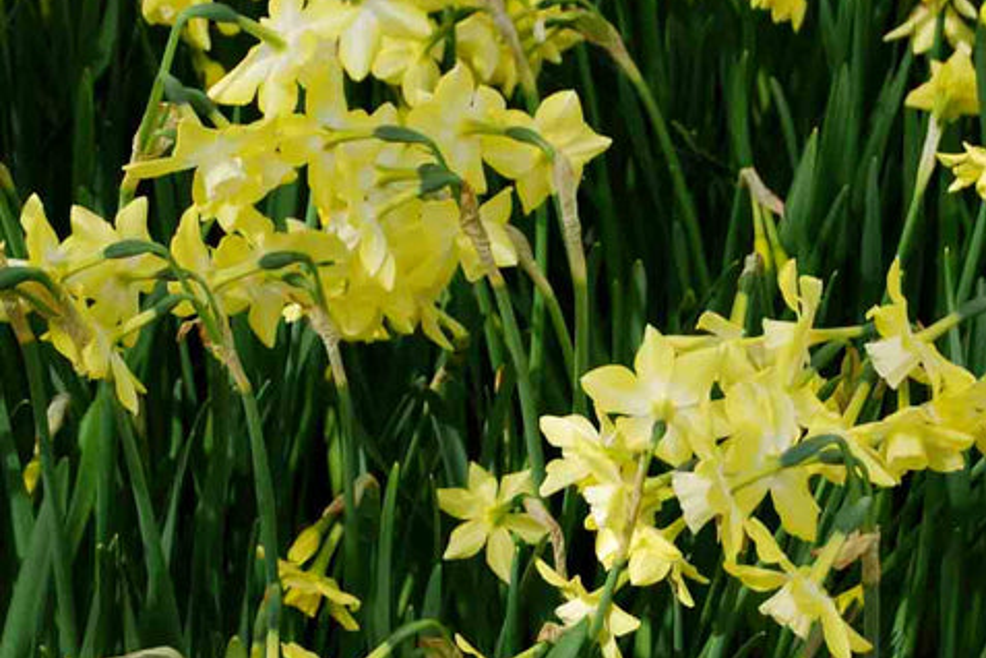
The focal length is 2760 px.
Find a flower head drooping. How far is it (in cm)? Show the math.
Position in the image: (490, 518)
Endpoints: (474, 462), (507, 580)
Size in pixels = sqrt((507 - 474)**2 + (580 - 462)**2) = 123 px
Actual size ~ 4.9 cm
Depth = focal length * actual size / size in pixels = 2760 * 4.9 / 123 = 110.0 cm
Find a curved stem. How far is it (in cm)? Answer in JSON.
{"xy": [54, 510], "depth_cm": 103.0}
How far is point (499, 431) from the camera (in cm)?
120.6
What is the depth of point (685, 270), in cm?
134.8
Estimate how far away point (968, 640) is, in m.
1.231
